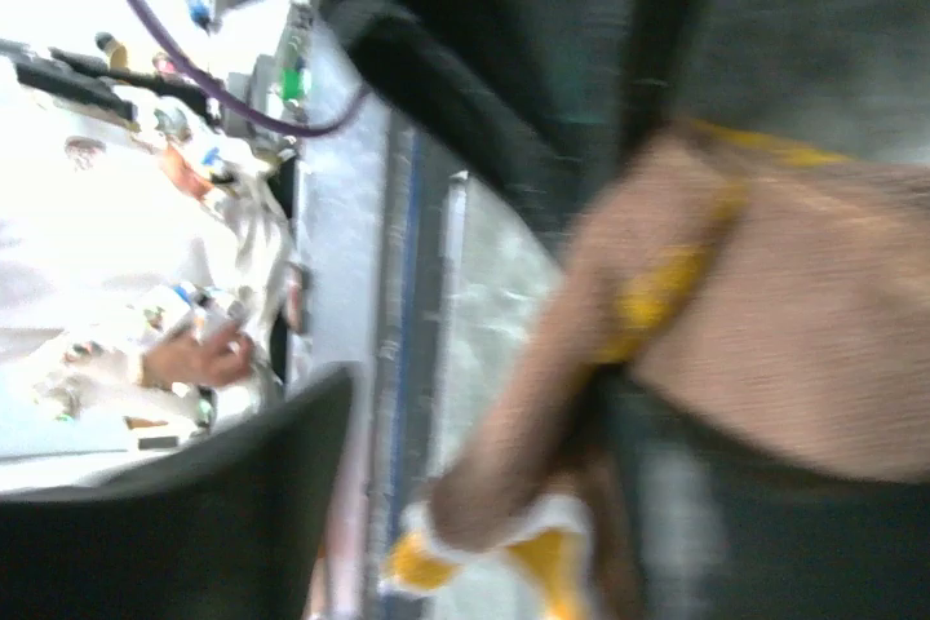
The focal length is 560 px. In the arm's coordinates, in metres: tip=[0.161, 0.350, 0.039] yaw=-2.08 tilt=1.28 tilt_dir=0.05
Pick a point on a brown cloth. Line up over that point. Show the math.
Brown cloth: pixel (802, 284)
Spot straight below the gripper: (589, 374)
Gap right in the picture ~ 0.080 m
Gap up in the picture ~ 0.018 m
Picture right, in the arm's axes = (cos(yaw), sin(yaw)) = (cos(-2.08), sin(-2.08)) = (-0.487, -0.873)
Picture up, in the arm's axes = (-sin(yaw), cos(yaw)) = (0.873, -0.487)
Move = gap right * picture right + gap up * picture up = 0.080 * (-0.487, -0.873) + 0.018 * (0.873, -0.487) = (-0.023, -0.079) m
Goal = tip + move = (0.161, 0.350) + (-0.023, -0.079) = (0.138, 0.271) m
Distance to move = sqrt((-0.023)**2 + (-0.079)**2) = 0.082 m
Already lined up (within 0.02 m)? 0.082 >= 0.02, so no
